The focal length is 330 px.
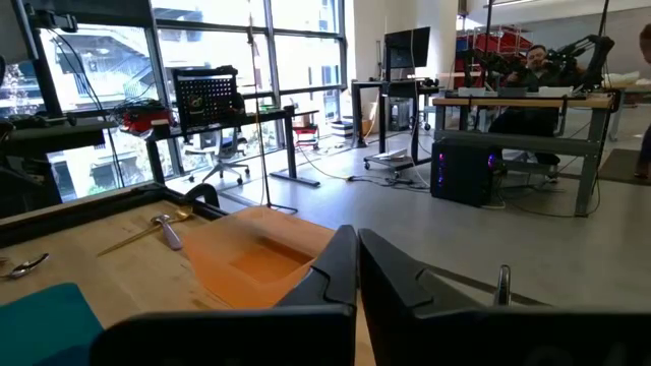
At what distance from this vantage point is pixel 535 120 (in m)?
2.856

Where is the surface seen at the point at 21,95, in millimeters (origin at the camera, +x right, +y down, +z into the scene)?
(-2379, -680, 2500)

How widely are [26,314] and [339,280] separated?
0.383m

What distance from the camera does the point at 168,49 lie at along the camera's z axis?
351.6 centimetres

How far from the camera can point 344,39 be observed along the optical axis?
19.112 feet

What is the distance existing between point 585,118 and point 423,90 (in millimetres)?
1424

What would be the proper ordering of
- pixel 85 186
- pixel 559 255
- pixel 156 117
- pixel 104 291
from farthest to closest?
pixel 85 186 → pixel 156 117 → pixel 559 255 → pixel 104 291

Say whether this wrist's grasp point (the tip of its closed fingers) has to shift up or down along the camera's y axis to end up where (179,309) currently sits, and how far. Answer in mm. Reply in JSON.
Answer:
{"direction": "down", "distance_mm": 130}

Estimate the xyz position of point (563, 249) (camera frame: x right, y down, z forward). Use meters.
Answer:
(1.462, 0.417, 2.052)

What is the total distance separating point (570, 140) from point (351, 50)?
13.526ft

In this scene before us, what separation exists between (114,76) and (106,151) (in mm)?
778

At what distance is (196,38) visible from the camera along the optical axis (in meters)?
3.718

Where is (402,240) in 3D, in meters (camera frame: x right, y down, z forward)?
(0.492, 0.393, 2.273)

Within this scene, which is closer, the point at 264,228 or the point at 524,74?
the point at 264,228

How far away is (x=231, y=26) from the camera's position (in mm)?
4007

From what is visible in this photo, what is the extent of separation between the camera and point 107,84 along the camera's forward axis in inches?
125.44

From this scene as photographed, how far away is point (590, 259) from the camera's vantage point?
6.380ft

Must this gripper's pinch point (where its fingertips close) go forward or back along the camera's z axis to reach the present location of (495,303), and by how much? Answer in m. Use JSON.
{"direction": "forward", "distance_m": 0.214}

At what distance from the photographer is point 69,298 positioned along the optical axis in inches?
12.54

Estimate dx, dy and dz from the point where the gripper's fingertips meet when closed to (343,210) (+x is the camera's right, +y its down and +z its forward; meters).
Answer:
(0.093, 0.214, 2.685)

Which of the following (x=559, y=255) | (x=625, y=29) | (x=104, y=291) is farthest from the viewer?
(x=625, y=29)

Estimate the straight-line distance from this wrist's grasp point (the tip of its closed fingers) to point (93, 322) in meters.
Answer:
0.295

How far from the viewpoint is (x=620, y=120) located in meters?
4.560

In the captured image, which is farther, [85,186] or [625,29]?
[625,29]

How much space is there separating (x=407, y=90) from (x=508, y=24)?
1.652 m

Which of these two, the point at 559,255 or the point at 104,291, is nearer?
the point at 104,291

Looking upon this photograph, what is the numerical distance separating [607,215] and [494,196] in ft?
2.597
